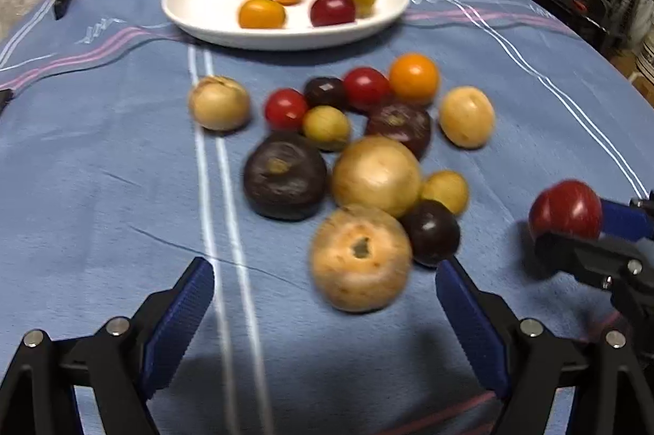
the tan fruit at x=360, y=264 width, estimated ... 4.2 cm.
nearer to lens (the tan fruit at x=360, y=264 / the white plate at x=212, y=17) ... The tan fruit.
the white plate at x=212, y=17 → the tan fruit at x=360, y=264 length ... 28.6 cm.
